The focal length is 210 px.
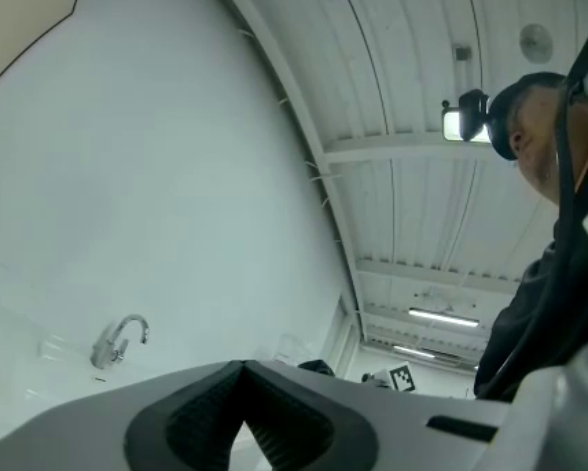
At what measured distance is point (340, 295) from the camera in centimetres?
350.8

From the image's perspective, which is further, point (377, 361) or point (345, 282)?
point (377, 361)

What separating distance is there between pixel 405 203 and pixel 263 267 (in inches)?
67.76

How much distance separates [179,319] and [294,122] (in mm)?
1806

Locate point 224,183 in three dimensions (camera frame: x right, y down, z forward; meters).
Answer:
(-0.374, -0.299, 1.107)

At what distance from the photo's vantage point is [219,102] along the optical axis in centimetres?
104.5

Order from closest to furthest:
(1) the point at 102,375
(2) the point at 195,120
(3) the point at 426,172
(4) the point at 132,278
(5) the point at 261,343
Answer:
1. (1) the point at 102,375
2. (4) the point at 132,278
3. (2) the point at 195,120
4. (5) the point at 261,343
5. (3) the point at 426,172

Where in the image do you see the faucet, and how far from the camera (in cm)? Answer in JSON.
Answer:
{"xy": [118, 339], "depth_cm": 57.3}

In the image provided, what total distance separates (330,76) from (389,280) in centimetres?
312.4

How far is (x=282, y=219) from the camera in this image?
1651mm

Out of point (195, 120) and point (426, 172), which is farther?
point (426, 172)

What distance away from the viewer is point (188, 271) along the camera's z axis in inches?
35.60

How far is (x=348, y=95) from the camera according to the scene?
1560mm

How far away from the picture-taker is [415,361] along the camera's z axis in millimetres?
5047

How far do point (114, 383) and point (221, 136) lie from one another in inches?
50.81

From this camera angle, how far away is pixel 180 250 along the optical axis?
34.13 inches

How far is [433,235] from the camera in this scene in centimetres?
240.7

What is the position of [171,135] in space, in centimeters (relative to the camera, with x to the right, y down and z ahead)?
(-52.7, -47.6, 80.1)
